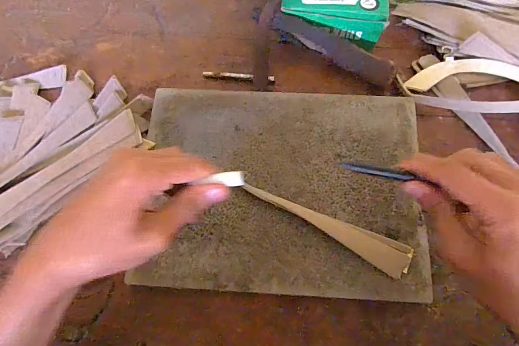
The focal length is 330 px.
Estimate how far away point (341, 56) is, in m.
0.371
